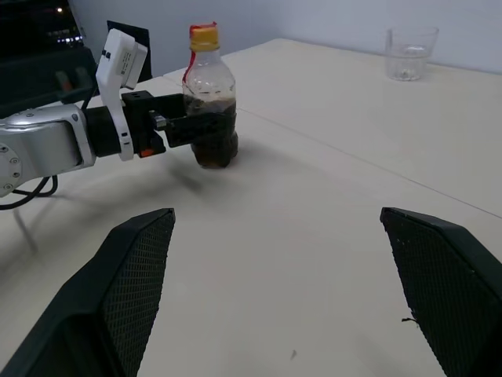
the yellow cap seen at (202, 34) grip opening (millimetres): 26
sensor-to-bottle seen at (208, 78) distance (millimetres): 303
